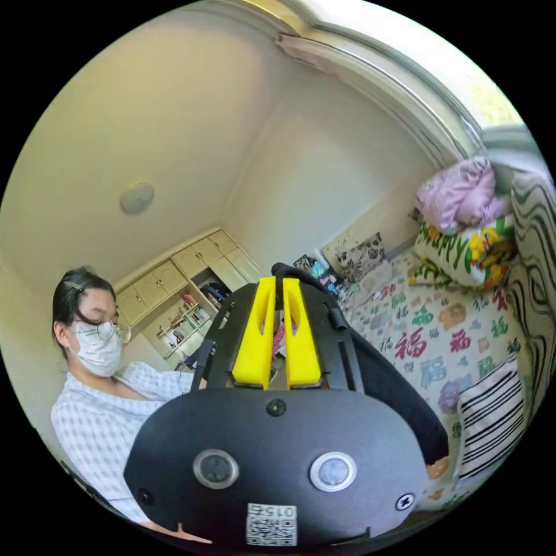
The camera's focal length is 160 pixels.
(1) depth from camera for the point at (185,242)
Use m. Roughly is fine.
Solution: Approximately 2.47 metres
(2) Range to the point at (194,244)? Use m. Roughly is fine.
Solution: Approximately 2.58 metres
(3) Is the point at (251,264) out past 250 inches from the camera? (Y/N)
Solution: N
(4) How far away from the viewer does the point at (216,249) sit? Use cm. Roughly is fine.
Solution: Approximately 278 centimetres
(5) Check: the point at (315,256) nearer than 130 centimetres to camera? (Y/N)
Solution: N
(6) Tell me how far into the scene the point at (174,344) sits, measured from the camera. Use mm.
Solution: Approximately 2192 millimetres
